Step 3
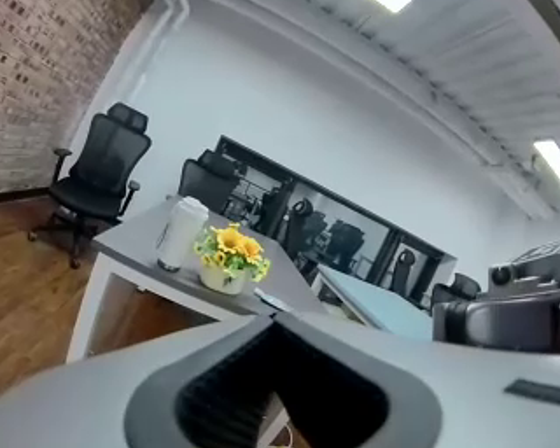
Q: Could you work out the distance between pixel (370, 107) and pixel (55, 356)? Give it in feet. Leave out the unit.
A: 11
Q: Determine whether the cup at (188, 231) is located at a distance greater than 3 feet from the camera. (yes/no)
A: no
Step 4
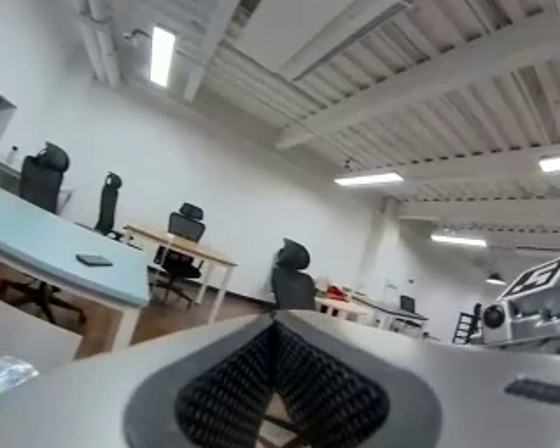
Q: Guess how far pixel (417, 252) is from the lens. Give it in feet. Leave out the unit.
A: 18
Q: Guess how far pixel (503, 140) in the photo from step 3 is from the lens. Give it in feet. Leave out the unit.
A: 9
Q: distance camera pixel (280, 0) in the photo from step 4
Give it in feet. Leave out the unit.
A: 5
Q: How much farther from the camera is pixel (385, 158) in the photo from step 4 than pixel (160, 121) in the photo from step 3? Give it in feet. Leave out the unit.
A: 6
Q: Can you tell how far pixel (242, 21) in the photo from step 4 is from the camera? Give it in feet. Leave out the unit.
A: 7
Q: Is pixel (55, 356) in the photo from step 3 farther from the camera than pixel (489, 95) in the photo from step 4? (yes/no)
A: no
